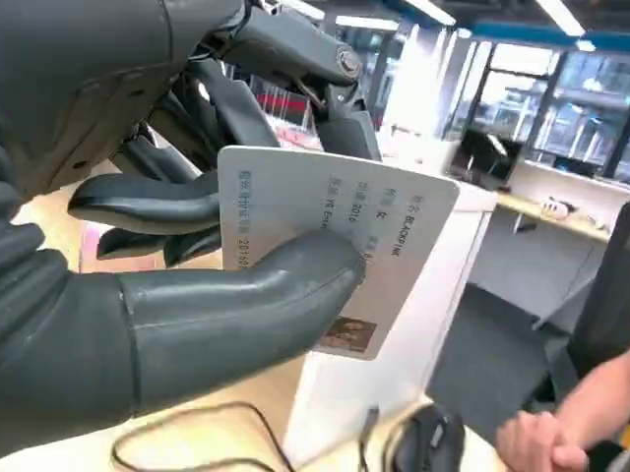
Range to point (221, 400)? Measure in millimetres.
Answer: 402 millimetres.
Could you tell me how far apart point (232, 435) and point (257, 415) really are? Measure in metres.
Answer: 0.032 metres.
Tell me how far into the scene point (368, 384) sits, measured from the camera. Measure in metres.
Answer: 0.376 metres.
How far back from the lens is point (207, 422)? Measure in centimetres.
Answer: 37.3 centimetres.
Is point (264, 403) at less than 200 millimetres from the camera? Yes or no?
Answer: No.
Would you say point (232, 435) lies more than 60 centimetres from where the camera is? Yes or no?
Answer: No.
